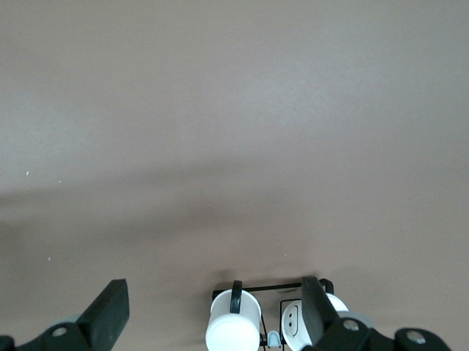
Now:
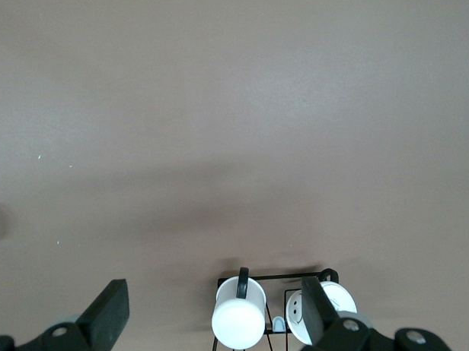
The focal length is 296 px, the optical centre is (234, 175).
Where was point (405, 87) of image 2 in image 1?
[395, 93]
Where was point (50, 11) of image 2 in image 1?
[33, 25]
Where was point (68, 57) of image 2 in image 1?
[54, 71]
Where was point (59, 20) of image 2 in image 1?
[42, 34]
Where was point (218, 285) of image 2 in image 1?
[213, 298]
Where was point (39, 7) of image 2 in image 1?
[22, 22]
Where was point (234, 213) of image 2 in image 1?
[226, 224]
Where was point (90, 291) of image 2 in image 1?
[83, 307]
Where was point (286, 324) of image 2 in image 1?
[282, 337]
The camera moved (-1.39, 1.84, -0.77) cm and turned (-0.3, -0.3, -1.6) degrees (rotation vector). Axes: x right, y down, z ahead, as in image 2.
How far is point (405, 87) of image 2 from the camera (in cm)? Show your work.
Same point in image 1: (395, 93)
Lens distortion: small
Corrected for the turn = (395, 93) rotated by (0.3, 0.3, 1.6) degrees = (400, 96)
Shift in y = 96 − 87 = 9 px, too small to triangulate
Estimated depth ≈ 53.7 cm
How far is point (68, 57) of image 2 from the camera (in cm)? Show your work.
Same point in image 1: (54, 71)
Lens distortion: small
Corrected for the turn = (54, 71) rotated by (0.3, 0.3, 1.6) degrees = (59, 65)
Shift in x = 59 − 68 = -9 px, too small to triangulate
Estimated depth ≈ 56.1 cm
